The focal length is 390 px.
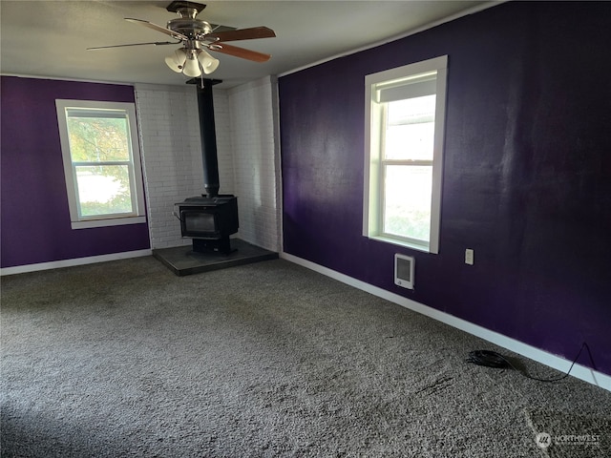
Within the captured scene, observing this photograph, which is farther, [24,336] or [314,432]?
[24,336]

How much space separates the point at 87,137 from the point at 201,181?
1575mm

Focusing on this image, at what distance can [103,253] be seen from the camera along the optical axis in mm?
5250

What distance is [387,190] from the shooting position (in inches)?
146

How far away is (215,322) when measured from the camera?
3297 millimetres

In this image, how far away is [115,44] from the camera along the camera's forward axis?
328 centimetres

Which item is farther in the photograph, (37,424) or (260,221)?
(260,221)

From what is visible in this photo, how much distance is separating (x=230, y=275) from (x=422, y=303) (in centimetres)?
225

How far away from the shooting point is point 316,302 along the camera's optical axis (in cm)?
369

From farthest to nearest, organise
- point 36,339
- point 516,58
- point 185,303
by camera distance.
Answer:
point 185,303 > point 36,339 > point 516,58

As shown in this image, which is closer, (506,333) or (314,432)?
(314,432)

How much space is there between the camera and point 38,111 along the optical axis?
4617 mm

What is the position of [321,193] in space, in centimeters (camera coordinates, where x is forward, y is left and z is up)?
(440, -18, 41)

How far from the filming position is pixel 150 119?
5.29 m

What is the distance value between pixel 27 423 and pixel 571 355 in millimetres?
3182

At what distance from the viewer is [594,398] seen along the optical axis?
220 centimetres

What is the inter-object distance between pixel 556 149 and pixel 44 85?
5.30 m

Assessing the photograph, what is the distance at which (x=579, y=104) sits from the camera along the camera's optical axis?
2.21m

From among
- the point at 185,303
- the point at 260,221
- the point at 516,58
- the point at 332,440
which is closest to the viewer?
the point at 332,440

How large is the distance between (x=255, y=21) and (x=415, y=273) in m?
2.38

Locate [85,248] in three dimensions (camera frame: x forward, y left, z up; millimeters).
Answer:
(5121, 2910, -259)

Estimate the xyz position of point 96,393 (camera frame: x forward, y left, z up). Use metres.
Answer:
(2.33, 1.26, -0.99)

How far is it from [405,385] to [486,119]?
186 cm
